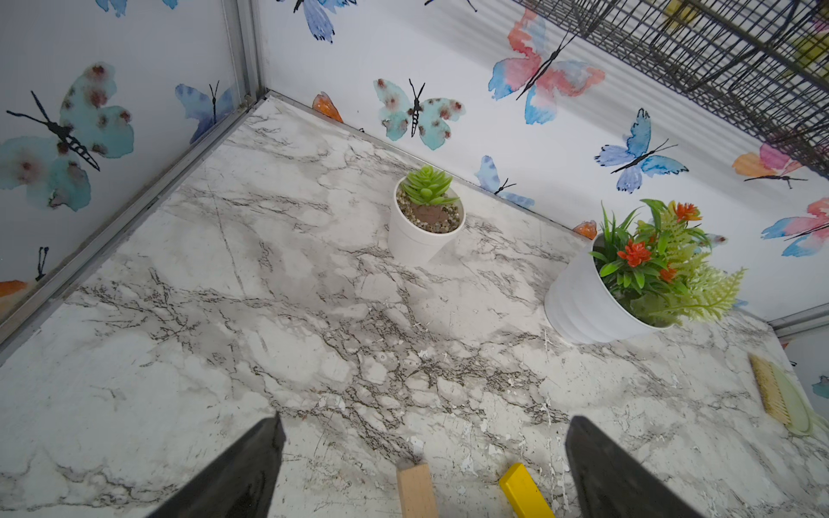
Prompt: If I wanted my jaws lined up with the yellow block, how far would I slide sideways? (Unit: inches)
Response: Maybe 4.0 in to the right.

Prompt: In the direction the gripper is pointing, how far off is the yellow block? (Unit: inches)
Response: I'd say 4.3 in.

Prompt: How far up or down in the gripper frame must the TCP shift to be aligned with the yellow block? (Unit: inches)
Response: Just 9.3 in down.

